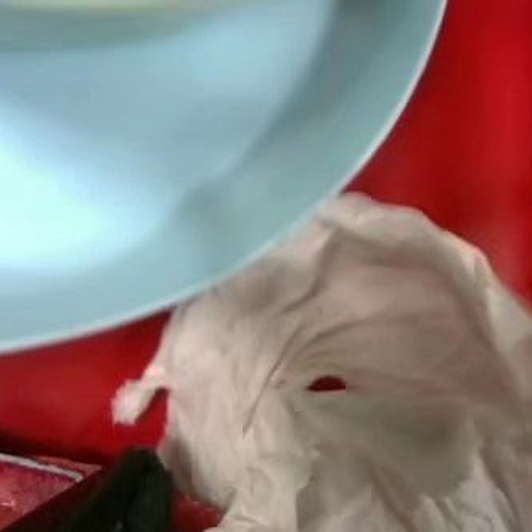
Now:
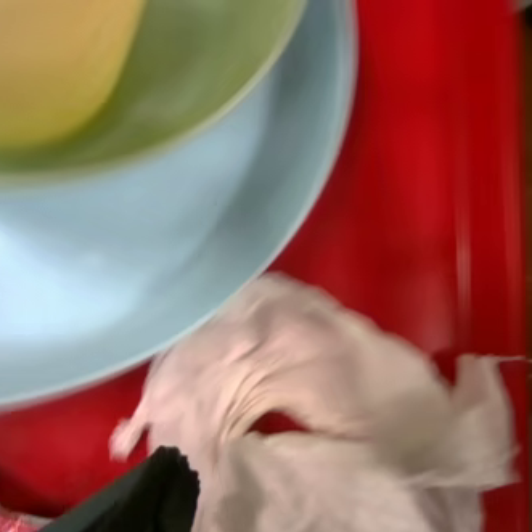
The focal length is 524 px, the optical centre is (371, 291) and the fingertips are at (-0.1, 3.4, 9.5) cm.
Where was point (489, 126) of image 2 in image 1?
out of view
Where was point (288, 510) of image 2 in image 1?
[334, 490]
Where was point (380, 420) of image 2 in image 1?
[470, 387]
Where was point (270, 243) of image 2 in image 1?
[343, 160]
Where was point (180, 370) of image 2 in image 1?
[211, 319]
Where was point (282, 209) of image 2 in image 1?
[360, 112]
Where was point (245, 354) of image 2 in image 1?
[297, 304]
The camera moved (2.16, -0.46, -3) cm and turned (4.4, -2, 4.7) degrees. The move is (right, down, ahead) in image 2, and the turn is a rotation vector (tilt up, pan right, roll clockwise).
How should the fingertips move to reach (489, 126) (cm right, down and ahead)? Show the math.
In image 1: out of view, so can't triangulate
Estimated depth: about 17.6 cm
Right of the camera = (x - centre x) * depth / focal length = (489 - 371) * 17.6 / 524 = 4.0 cm
Down from the camera = (y - centre y) * depth / focal length = (126 - 291) * 17.6 / 524 = -5.5 cm
Offset = (right, down, depth) - fingertips = (4.0, -5.5, 17.6) - (-0.1, 3.4, 9.5) = (4.1, -8.9, 8.1) cm
Is that point where the fingertips would close? no
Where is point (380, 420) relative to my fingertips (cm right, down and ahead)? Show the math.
In image 1: (470, 387)
Lens distortion: small
Without the rotation = (470, 387) rotated by (-4.4, 2, -4.7) degrees = (500, 421)
Disparity in x = 500 - 380 = 120 px
Pixels from centre = 500 - 371 = 129 px
Depth = (focal length * move right - pixels from centre * move ahead) / disparity = (524 * 2.16 - 129 * (-3)) / 120 = (1131.84 - (-387)) / 120 = 1518.84 / 120 = 12.7 cm
Right of the camera = (x - centre x) * depth / focal length = (380 - 371) * 12.7 / 524 = 0.2 cm
Down from the camera = (y - centre y) * depth / focal length = (420 - 291) * 12.7 / 524 = 3.1 cm
Offset = (right, down, depth) - fingertips = (0.2, 3.1, 12.7) - (-0.1, 3.4, 9.5) = (0.3, -0.3, 3.2) cm
Is that point where the fingertips would close? no
